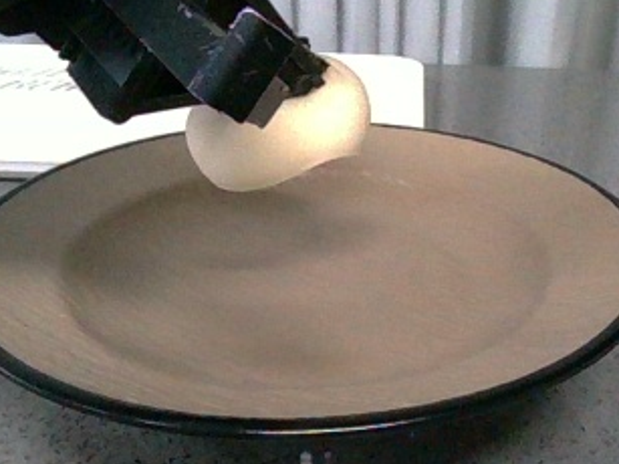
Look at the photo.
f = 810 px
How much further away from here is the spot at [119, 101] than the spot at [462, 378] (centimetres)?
around 4.8cm
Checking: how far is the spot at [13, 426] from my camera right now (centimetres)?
around 25.3cm
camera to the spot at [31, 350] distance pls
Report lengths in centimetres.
around 21.0cm
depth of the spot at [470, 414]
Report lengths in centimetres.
around 18.3cm
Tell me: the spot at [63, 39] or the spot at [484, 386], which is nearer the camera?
the spot at [484, 386]
